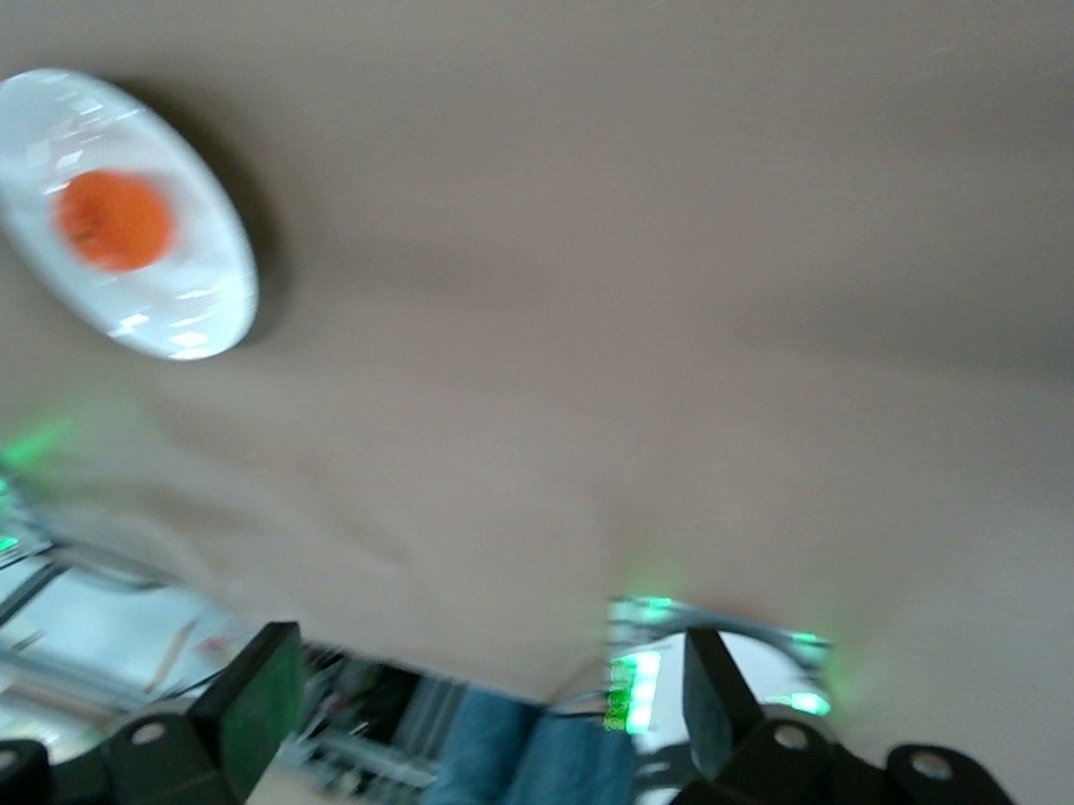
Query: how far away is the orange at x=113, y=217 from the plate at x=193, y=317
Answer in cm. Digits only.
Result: 9.1
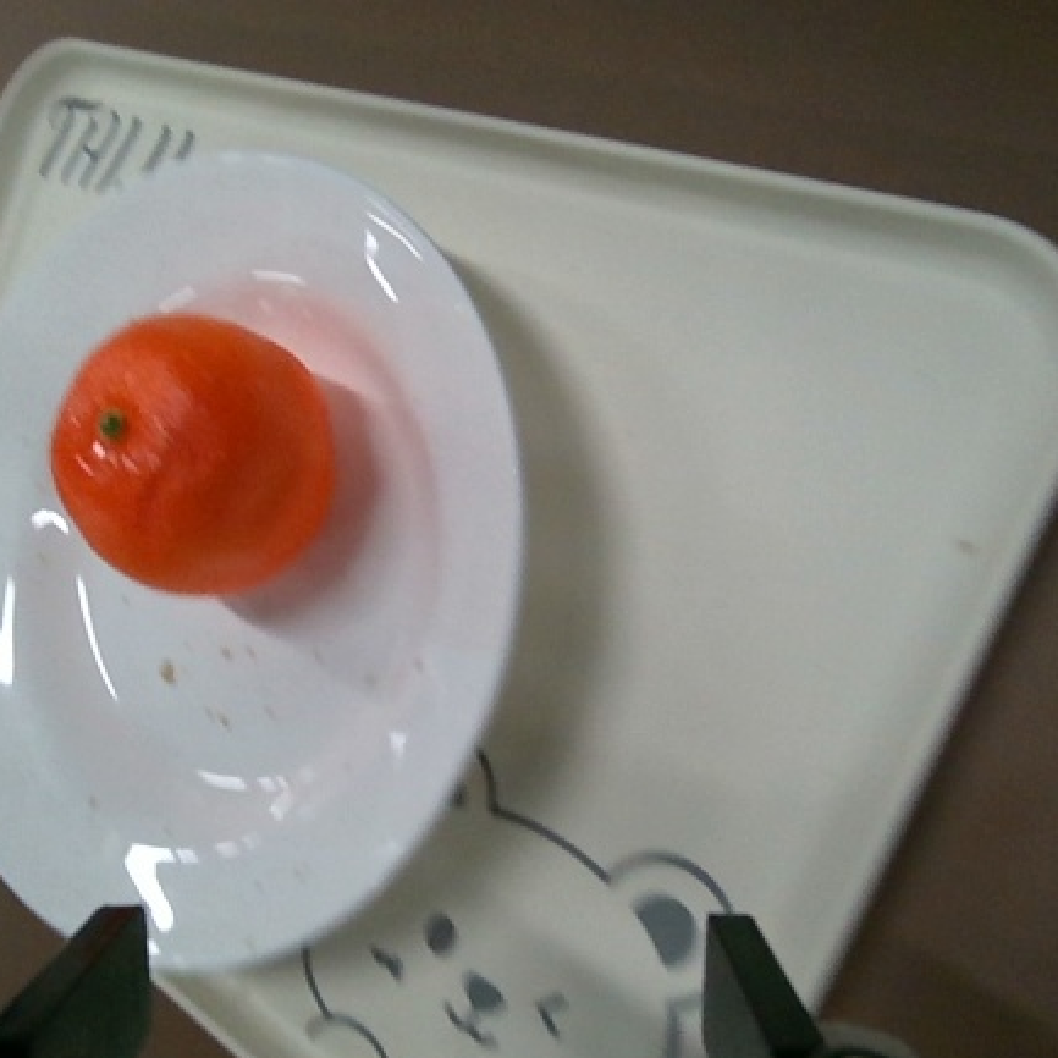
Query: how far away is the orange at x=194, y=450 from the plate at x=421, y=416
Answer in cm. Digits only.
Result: 5.6
